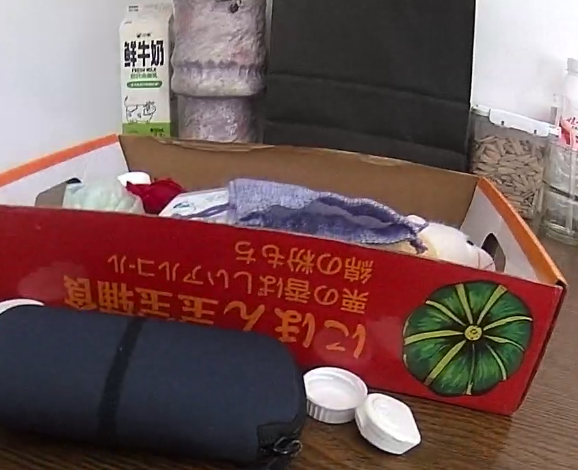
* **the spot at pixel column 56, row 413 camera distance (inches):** 6.3
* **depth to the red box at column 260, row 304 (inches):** 9.0
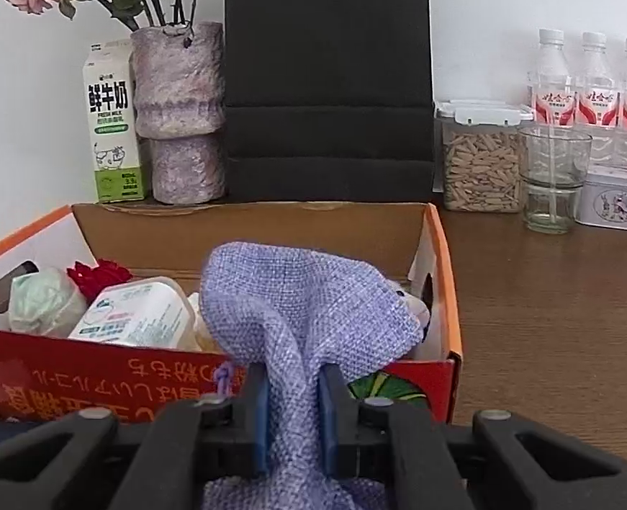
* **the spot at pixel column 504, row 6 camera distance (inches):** 24.5
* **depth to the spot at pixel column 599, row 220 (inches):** 22.3
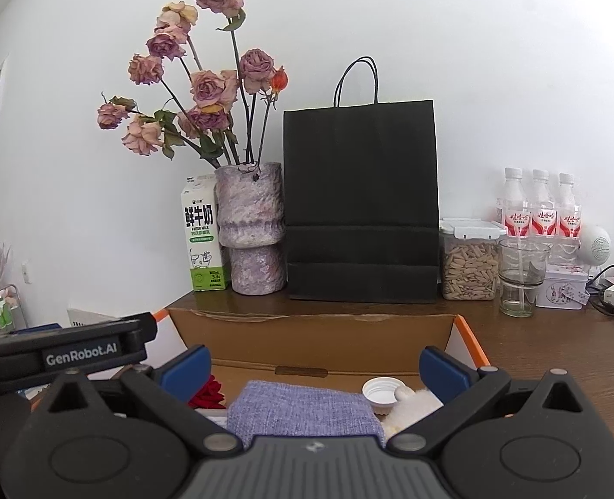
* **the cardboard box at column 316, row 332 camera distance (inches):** 12.7
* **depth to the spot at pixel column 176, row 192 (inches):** 28.6
